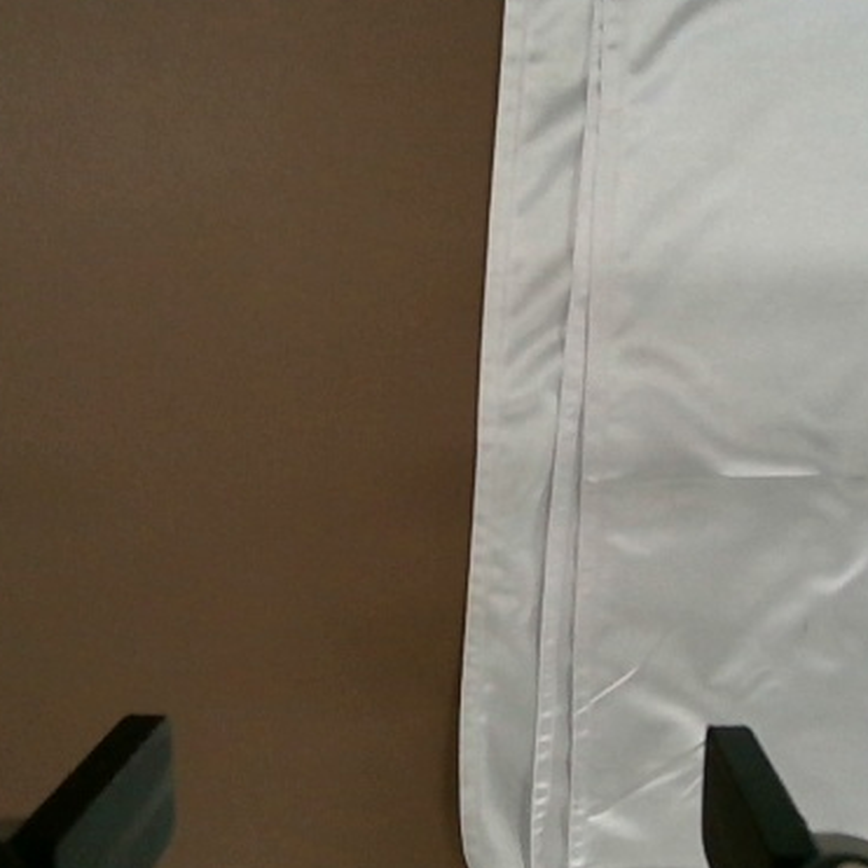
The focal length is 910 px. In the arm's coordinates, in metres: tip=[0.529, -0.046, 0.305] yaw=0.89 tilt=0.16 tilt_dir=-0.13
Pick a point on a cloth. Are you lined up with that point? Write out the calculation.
Cloth: pixel (859, 412)
Going straight down, the gripper lands at: (425, 415)
Error right in the picture ≈ 0.232 m
Error up in the picture ≈ -0.008 m
Picture right, in the arm's axes = (cos(yaw), sin(yaw)) = (cos(0.89), sin(0.89)) = (0.629, 0.777)
Picture up, in the arm's axes = (-sin(yaw), cos(yaw)) = (-0.777, 0.629)
Move = error right * picture right + error up * picture up = 0.232 * (0.629, 0.777) + (-0.008) * (-0.777, 0.629) = (0.152, 0.175) m
Goal = tip + move = (0.529, -0.046) + (0.152, 0.175) = (0.681, 0.129) m
Length of the move = sqrt(0.152^2 + 0.175^2) = 0.232 m
Lined up (within 0.02 m)? 0.232 >= 0.02, so no
